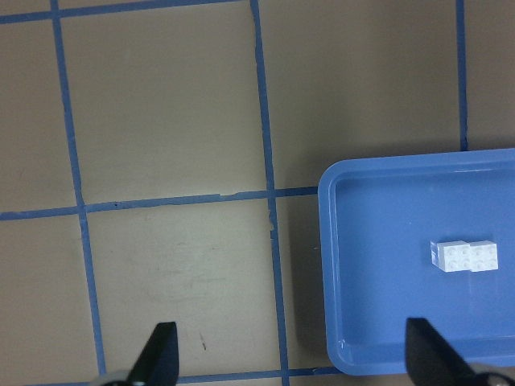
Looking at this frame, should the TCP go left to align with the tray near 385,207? no
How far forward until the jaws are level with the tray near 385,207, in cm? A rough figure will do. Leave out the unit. 31
